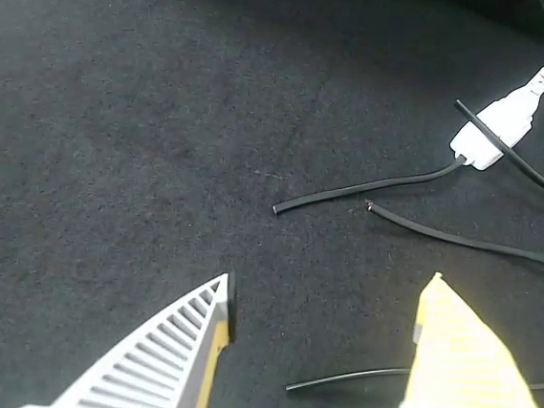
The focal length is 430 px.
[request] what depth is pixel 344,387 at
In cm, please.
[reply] ~20.1 cm.
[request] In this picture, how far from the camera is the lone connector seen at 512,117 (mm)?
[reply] ~278 mm.
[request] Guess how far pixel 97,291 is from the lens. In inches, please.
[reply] ~8.0 in.
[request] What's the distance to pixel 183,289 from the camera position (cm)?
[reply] ~21.1 cm.
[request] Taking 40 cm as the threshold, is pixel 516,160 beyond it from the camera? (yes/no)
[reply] No.
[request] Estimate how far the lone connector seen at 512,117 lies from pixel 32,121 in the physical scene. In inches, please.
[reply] ~11.4 in.
